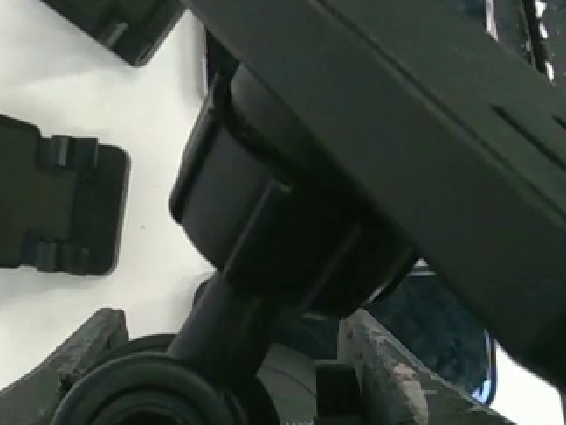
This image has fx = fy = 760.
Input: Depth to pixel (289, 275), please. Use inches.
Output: 4.3 inches
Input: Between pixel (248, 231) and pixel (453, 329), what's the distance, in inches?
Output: 11.6 inches
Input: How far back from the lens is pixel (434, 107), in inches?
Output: 3.2 inches
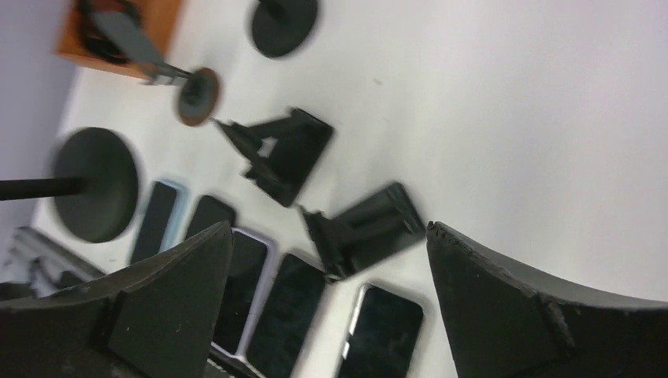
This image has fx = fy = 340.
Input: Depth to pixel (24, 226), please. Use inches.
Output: 27.9 inches
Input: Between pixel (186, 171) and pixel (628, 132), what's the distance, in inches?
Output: 20.5 inches
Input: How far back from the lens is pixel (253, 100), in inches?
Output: 18.6 inches
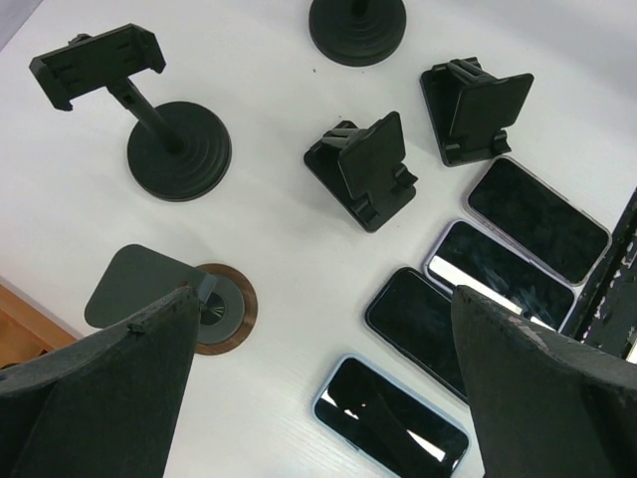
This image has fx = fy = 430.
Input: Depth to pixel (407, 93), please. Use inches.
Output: 19.1 inches
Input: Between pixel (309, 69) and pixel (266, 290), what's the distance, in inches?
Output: 10.0 inches
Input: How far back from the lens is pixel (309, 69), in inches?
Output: 19.4 inches
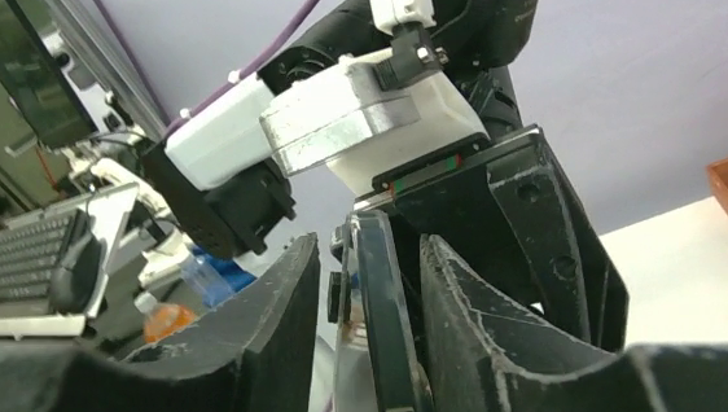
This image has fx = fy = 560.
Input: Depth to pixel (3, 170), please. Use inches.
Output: 188.6 inches
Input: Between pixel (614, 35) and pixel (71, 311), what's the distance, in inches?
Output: 29.3 inches
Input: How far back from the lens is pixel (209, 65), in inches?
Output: 30.8 inches
